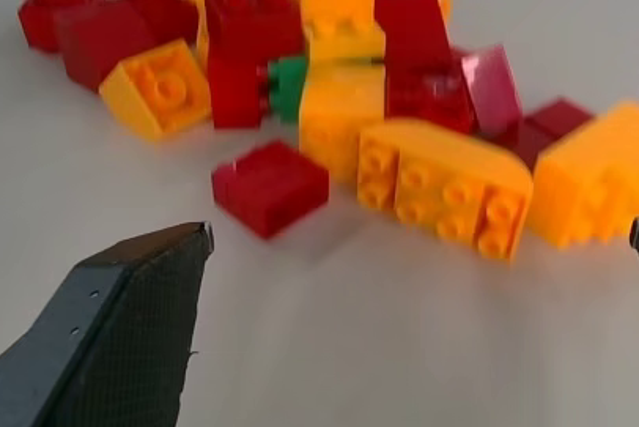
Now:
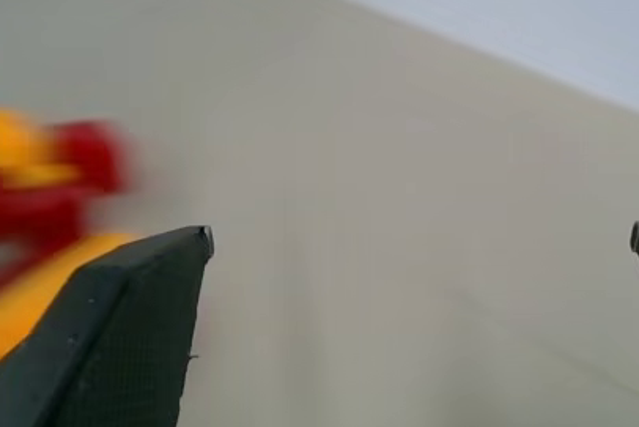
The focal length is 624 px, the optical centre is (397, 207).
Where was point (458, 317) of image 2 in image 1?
out of view
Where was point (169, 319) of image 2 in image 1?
on the gripper
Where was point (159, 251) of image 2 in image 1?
on the gripper
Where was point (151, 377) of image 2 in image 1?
on the gripper
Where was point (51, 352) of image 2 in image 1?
on the gripper
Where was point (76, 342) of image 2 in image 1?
on the gripper
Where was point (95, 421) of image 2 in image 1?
on the gripper
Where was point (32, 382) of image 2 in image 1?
on the gripper
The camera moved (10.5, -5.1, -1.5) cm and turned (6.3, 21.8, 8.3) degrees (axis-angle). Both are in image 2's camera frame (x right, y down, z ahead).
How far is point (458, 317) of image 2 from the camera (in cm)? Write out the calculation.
Same point in image 1: out of view, so can't triangulate
Depth by eye ≈ 28.3 cm
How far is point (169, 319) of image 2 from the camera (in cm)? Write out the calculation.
Same point in image 1: it moves with the camera, so can't triangulate
Depth by eye ≈ 8.2 cm
